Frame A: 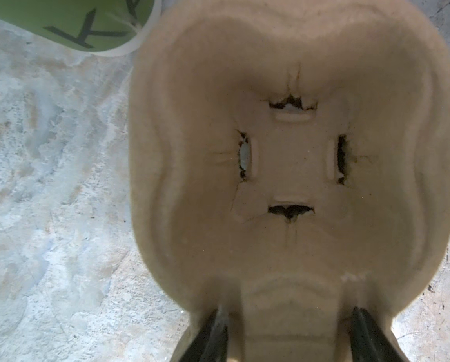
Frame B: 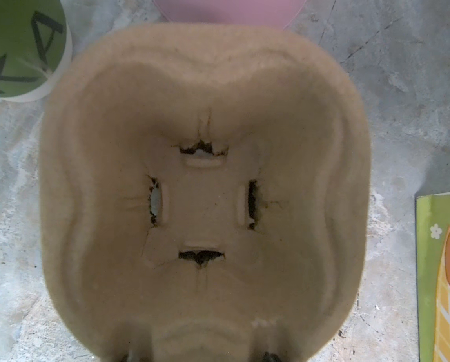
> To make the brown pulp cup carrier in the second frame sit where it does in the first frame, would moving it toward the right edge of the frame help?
yes
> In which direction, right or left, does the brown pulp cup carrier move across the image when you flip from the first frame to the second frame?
left
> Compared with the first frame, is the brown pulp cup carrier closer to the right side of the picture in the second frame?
no
